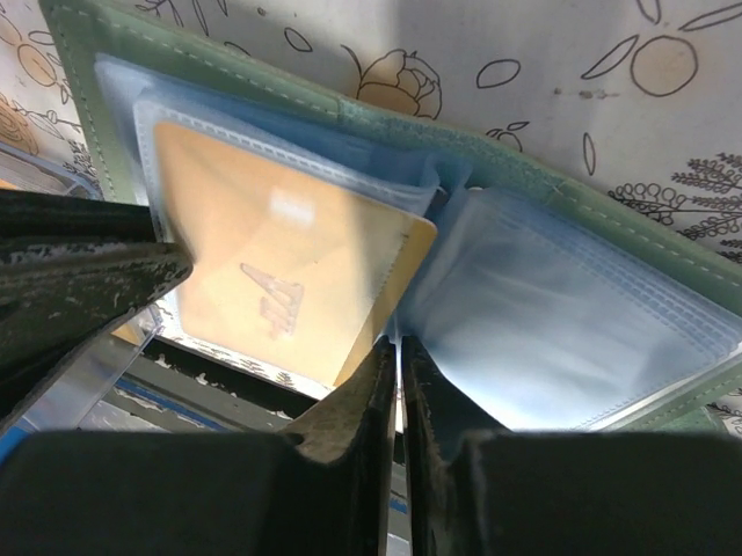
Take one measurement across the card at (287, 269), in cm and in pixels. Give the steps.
True size ~ 5.3 cm
Edges: (168, 223), (392, 310)
Size in the image = sqrt((392 - 168)**2 + (310 - 223)**2) = 240 px
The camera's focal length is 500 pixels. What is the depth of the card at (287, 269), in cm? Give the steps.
Depth = focal length * true size / size in the image = 500 * 5.3 / 240 = 11.0 cm
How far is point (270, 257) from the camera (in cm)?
11.0
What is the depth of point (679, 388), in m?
0.110
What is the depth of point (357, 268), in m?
0.107
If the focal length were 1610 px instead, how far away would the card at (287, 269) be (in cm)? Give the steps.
Depth = focal length * true size / size in the image = 1610 * 5.3 / 240 = 35.6 cm
